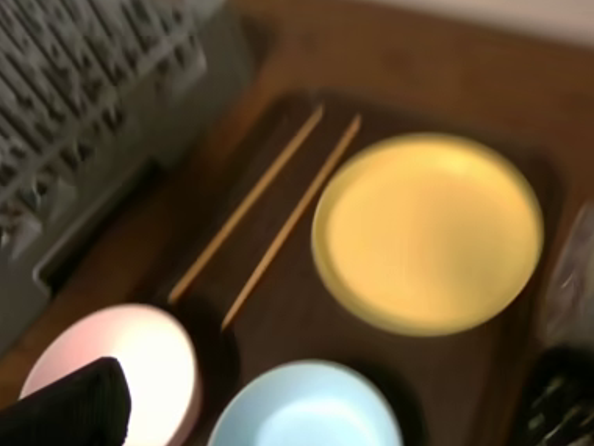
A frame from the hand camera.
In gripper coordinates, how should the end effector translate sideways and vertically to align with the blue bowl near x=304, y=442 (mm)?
It's 44 millimetres left and 208 millimetres down.

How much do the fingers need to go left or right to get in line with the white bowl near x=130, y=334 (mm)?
176 millimetres left or so.

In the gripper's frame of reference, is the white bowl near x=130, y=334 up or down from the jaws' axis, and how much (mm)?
You'd move 163 millimetres down.

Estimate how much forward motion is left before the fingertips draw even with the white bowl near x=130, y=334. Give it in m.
0.229 metres forward.

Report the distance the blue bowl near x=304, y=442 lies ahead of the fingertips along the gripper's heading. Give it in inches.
6.8 inches forward.

